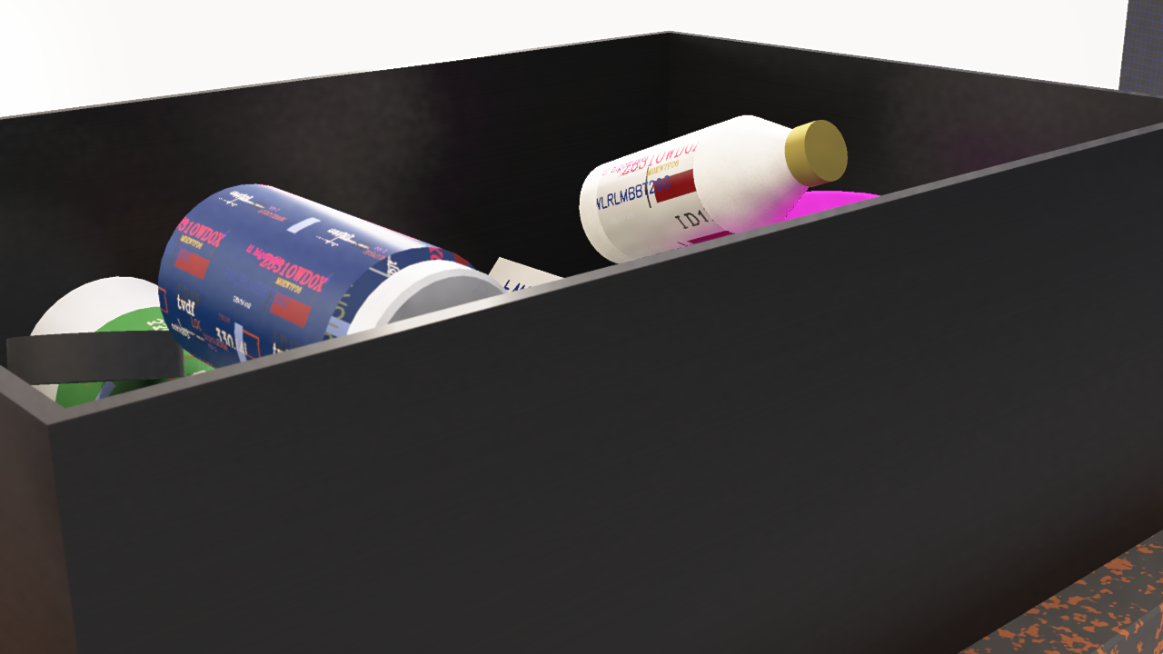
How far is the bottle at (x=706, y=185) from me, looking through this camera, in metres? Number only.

0.726

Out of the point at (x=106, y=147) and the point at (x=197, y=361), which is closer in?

point at (x=197, y=361)

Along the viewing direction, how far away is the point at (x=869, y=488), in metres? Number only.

0.579

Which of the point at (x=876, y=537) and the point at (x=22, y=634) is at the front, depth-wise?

point at (x=22, y=634)

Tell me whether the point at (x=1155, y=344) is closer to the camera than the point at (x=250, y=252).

No

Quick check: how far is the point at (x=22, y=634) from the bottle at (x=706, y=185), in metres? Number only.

0.422

